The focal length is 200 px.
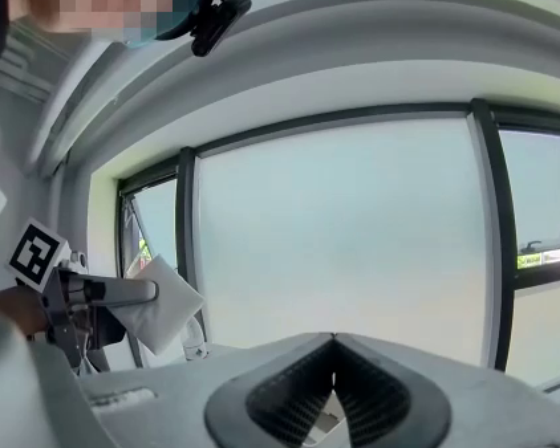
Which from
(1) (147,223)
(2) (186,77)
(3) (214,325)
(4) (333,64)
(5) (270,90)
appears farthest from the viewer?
(1) (147,223)

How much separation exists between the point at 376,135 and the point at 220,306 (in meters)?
1.289

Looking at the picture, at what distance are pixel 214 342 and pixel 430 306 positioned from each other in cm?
128.2

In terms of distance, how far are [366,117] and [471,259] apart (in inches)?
33.55

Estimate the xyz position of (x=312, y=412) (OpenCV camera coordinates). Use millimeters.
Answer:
(11, 98, 80)

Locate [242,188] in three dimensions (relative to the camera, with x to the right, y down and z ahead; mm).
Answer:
(-216, -198, 1160)

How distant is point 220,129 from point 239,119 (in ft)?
0.468

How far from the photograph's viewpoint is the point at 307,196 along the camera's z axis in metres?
0.990

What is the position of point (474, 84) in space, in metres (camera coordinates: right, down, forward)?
(0.769, -0.629, 0.492)

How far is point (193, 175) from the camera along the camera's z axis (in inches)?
50.89

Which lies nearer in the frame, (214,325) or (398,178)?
(398,178)

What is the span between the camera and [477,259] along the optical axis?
618 mm

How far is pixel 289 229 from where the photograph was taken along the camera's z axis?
1015 millimetres

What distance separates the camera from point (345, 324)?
0.863 metres

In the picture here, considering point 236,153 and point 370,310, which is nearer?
point 370,310

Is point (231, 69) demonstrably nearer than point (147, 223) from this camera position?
Yes

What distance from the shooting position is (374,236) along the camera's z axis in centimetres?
83.6

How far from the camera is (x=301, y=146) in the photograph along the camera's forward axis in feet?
3.376

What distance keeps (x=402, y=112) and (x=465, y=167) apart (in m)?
0.410

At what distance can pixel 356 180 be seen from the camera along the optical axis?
894mm

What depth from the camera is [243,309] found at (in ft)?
3.642

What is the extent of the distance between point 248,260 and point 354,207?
0.627 metres

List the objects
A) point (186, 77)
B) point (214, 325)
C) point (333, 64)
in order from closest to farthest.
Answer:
1. point (333, 64)
2. point (186, 77)
3. point (214, 325)
